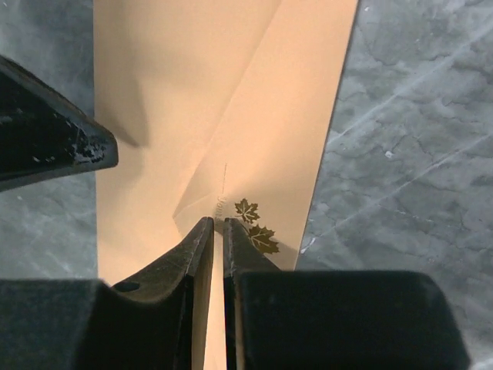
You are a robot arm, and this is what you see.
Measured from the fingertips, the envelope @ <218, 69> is 2.6 inches away.
